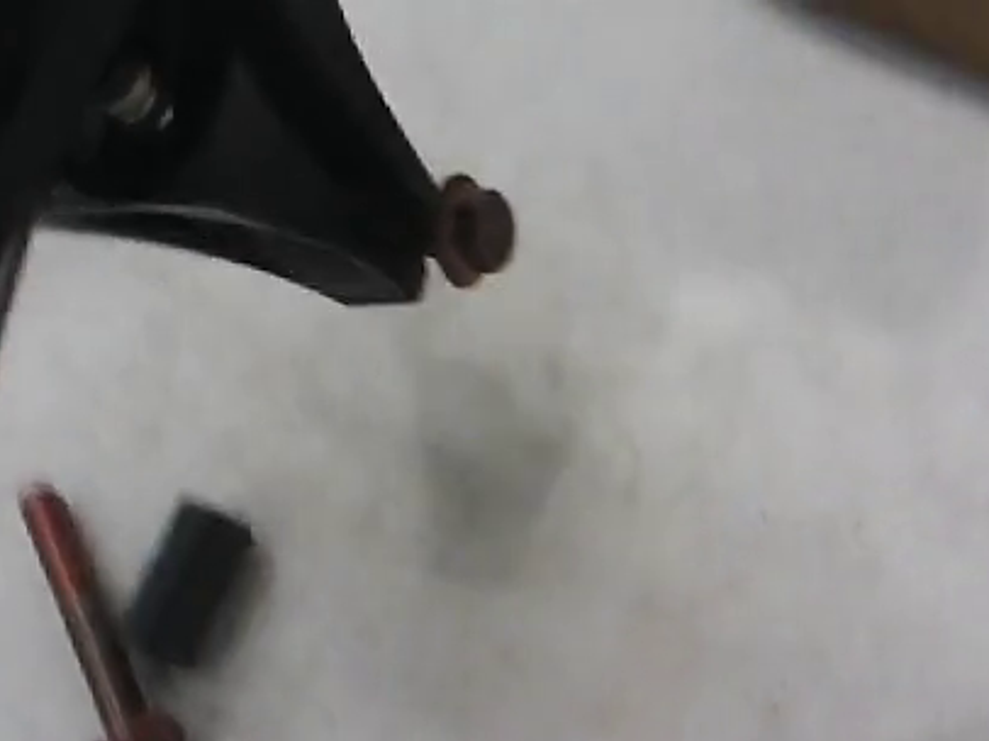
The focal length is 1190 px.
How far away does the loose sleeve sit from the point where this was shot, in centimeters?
23.2cm
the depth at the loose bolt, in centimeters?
23.1cm
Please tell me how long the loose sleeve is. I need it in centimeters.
3.4cm
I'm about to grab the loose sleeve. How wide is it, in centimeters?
1.8cm
